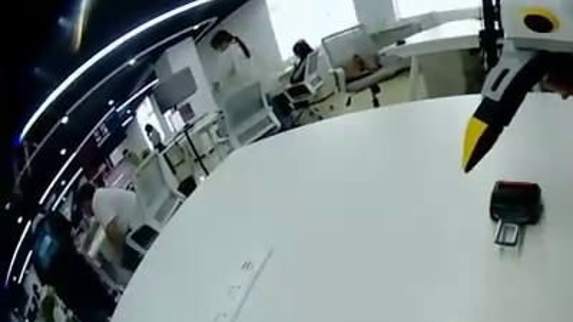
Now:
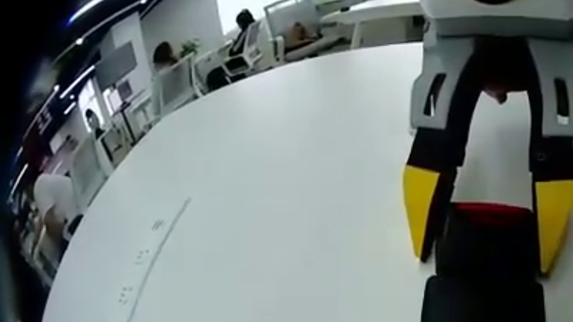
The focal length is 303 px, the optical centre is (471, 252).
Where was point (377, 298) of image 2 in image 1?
out of view
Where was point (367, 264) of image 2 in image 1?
[420, 316]
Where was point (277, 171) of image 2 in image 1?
[351, 233]
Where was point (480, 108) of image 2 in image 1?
[516, 176]
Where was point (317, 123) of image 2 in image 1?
[381, 189]
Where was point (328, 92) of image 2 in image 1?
[389, 153]
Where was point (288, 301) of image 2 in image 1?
out of view
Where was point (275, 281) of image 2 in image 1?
out of view
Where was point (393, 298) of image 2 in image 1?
out of view
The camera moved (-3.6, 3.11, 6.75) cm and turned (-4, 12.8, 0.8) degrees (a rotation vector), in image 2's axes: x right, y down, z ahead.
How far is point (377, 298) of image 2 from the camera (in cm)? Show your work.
Match in image 1: out of view, so can't triangulate
Estimated depth ≈ 15.0 cm
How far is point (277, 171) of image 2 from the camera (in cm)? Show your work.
Match in image 1: (351, 233)
Lens distortion: too large to triangulate
Estimated depth ≈ 22.0 cm
